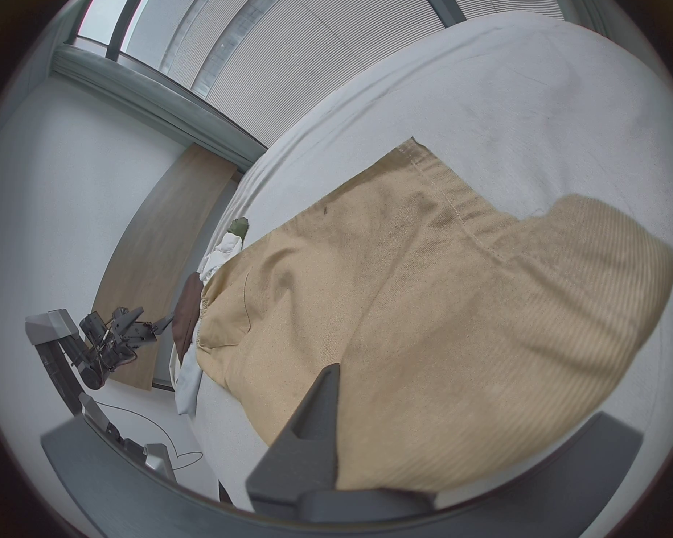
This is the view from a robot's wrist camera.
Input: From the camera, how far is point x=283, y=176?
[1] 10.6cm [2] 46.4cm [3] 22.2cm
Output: 2
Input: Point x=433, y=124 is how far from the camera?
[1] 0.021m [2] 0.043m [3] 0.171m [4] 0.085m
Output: 3
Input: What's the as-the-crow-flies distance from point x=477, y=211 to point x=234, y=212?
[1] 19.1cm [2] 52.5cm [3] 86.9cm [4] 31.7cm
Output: 3
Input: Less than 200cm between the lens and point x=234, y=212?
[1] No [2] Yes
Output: 2
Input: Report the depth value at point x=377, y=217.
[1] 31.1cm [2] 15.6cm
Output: 2
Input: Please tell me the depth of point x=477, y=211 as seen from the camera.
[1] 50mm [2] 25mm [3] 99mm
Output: 3
